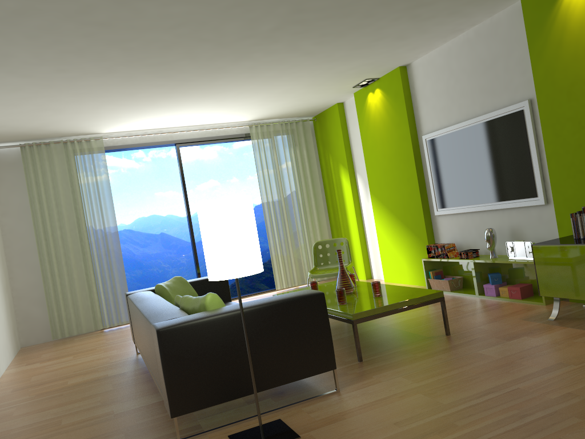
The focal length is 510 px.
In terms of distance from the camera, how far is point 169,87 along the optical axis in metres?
5.29

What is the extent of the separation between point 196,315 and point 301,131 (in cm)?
554

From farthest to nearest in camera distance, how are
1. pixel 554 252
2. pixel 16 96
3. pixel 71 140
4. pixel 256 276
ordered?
1. pixel 256 276
2. pixel 71 140
3. pixel 16 96
4. pixel 554 252

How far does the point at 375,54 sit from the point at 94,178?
4060mm

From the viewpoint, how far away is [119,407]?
3471 mm

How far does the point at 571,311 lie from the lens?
401cm

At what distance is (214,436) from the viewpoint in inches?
107

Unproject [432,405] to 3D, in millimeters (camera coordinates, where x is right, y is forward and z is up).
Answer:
(737, 2662, -977)

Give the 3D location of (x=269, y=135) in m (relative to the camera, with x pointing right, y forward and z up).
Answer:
(-0.36, 7.85, 1.30)

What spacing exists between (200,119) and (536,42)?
4.35 metres

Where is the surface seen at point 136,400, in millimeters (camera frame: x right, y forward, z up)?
(-1102, 3573, -1275)

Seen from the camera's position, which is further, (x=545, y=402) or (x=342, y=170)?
(x=342, y=170)

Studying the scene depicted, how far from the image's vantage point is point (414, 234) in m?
6.18

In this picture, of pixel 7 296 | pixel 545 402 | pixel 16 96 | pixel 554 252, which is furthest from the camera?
pixel 7 296

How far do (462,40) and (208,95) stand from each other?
110 inches

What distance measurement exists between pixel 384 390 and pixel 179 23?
2.90 metres

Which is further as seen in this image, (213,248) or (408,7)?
(408,7)

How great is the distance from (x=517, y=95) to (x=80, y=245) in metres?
5.53

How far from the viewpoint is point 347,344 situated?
4123 mm

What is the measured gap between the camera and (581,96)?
12.9 feet

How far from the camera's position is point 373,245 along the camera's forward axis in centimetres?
730

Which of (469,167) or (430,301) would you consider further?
(469,167)

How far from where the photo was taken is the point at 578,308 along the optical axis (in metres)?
4.06
